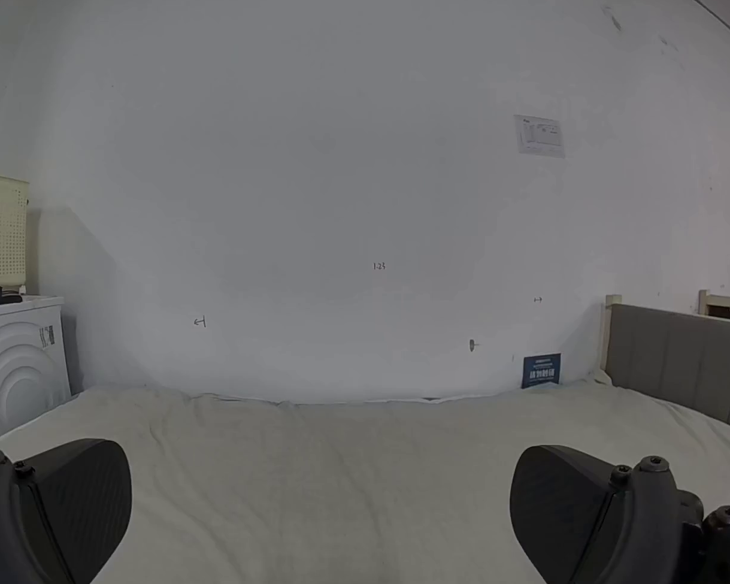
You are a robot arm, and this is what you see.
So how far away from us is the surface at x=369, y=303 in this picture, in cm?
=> 115.5 cm
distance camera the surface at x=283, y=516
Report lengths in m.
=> 0.520 m
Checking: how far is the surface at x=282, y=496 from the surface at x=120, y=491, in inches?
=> 24.7 in
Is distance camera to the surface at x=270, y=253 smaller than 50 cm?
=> no
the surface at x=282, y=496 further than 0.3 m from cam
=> yes
